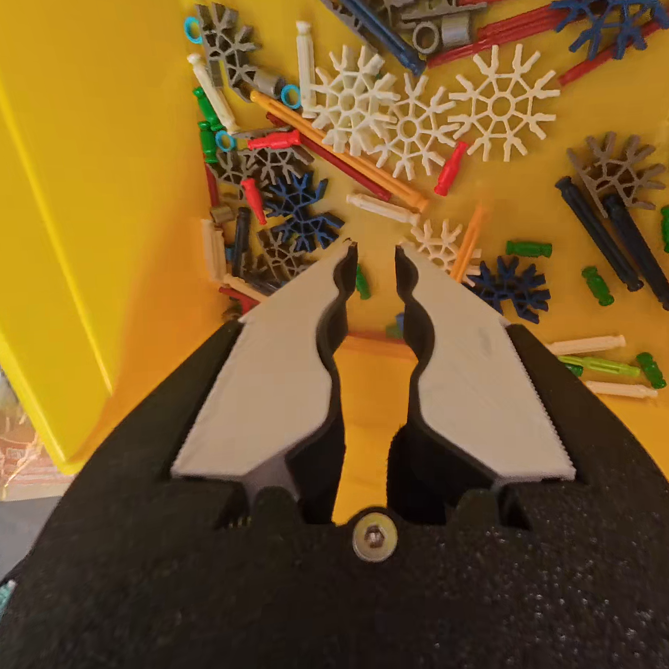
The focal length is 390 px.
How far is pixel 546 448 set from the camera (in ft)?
0.218

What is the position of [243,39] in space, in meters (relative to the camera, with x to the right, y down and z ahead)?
(-0.035, -0.118, 0.147)

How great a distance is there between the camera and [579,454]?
0.065 meters

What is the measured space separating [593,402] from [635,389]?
0.130 metres

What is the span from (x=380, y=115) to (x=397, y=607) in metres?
0.140

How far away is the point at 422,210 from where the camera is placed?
0.509 ft

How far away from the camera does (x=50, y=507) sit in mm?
2490

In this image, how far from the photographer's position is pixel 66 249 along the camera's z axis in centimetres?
14.5

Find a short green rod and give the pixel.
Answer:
[363,282]

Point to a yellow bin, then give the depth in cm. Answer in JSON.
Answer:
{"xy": [42, 76], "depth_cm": 12.2}

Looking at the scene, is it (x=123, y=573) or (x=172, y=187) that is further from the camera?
(x=172, y=187)

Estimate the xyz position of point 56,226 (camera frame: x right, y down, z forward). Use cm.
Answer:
(-9.1, -3.8, 14.0)

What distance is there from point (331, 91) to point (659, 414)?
0.659ft

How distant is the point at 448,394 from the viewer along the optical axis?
0.077 m

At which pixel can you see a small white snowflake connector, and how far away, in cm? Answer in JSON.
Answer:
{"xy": [441, 244], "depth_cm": 16.1}

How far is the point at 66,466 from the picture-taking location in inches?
6.80

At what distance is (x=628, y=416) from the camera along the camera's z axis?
168mm

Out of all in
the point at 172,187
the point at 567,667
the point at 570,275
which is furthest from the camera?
the point at 172,187

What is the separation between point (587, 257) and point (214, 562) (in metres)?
0.161

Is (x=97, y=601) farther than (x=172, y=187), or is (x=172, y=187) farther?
(x=172, y=187)
